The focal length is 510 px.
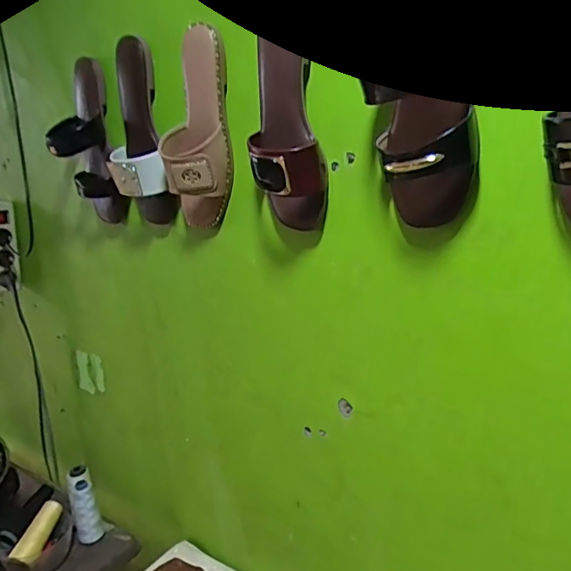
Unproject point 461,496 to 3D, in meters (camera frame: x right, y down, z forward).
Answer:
(0.192, 0.229, 0.552)

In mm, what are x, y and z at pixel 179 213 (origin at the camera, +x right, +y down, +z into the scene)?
(-148, -101, 704)

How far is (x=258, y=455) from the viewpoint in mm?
745

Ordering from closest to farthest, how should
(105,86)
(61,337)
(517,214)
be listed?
(517,214), (105,86), (61,337)

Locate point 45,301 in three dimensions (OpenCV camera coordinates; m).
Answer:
(-0.487, 0.032, 1.026)

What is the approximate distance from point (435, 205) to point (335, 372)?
251 mm

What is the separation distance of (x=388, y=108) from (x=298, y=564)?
2.105 ft

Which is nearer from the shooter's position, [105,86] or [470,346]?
[470,346]

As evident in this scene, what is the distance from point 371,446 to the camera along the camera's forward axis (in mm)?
615

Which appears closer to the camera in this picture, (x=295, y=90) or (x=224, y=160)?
(x=295, y=90)

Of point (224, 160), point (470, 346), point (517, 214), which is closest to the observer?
point (517, 214)

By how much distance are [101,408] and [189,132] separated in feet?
2.079

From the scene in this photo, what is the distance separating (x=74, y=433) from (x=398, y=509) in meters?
0.743

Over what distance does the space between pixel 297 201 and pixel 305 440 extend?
32.2cm

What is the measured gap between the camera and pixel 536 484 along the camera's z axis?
49.8 centimetres

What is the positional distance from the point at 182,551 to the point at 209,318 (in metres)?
0.431

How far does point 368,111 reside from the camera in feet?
1.651

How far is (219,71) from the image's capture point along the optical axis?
1.940 ft

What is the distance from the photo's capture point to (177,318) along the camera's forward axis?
31.01 inches

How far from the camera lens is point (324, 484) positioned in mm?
675

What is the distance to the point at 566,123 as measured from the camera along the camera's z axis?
1.243ft

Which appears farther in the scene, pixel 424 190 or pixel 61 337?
pixel 61 337

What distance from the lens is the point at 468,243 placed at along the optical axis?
0.483 meters
